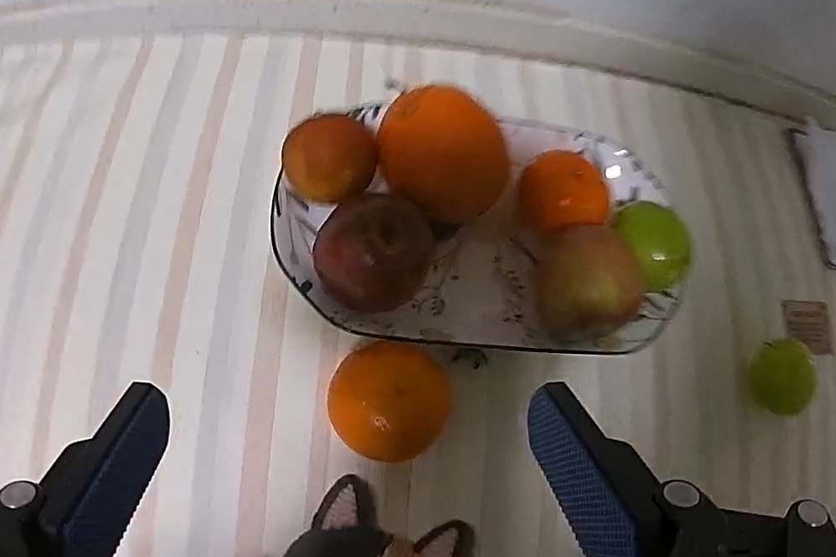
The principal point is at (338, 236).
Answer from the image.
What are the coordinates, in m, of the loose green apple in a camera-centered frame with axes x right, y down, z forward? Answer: (0.303, 0.092, 0.256)
